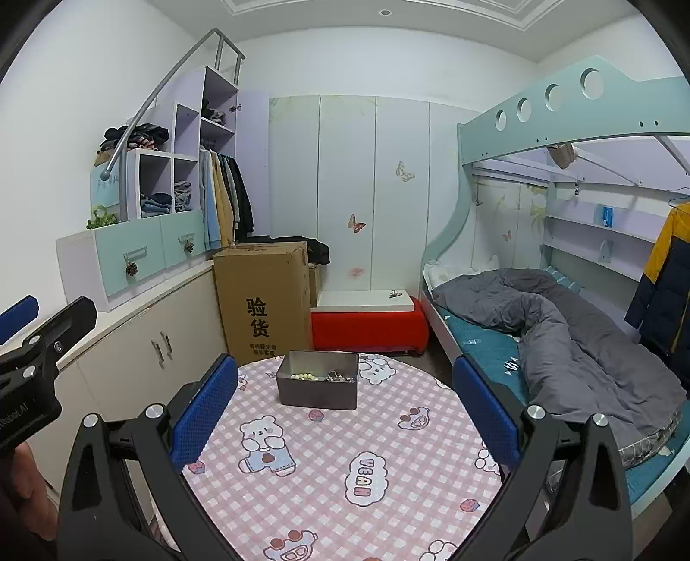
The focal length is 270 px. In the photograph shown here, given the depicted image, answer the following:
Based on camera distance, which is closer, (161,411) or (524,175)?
(161,411)

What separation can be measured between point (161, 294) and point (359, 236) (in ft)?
4.47

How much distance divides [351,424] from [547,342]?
31.76 inches

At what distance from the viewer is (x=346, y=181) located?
1771 millimetres

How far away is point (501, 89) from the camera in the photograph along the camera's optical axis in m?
1.47

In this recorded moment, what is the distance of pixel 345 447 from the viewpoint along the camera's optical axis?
1.174 ft

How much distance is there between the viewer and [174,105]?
0.87 m

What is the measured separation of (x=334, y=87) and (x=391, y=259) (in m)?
1.36

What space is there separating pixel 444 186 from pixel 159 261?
181.9cm

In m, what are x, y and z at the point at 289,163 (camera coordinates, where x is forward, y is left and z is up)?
(1.731, 0.385, 0.834)

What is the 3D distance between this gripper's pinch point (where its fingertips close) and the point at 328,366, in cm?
41.7

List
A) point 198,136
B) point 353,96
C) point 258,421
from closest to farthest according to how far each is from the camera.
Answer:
point 258,421 → point 198,136 → point 353,96

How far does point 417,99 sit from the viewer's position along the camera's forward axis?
5.139 feet

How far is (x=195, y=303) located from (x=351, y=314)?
0.95m

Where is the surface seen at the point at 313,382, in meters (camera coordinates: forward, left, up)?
(0.426, 0.051, -0.170)

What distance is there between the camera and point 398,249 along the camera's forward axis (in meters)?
1.90

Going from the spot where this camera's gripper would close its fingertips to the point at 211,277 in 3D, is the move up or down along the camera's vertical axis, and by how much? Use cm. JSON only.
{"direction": "up", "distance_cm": 5.6}

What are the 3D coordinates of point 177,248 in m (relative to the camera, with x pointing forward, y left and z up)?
(1.069, 0.783, 0.155)

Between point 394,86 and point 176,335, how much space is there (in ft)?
6.74

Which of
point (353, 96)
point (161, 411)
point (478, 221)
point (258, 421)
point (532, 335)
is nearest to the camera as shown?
point (161, 411)

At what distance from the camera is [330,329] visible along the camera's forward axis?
169.9 cm

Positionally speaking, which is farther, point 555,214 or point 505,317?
point 555,214

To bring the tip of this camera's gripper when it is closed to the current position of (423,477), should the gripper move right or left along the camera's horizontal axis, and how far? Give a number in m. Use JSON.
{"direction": "right", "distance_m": 0.111}

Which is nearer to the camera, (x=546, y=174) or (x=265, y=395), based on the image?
(x=265, y=395)

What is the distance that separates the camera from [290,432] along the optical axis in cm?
38.6

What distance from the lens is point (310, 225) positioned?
1868 millimetres

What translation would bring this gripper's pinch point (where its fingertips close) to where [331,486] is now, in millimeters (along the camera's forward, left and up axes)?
(156, 18, -245)
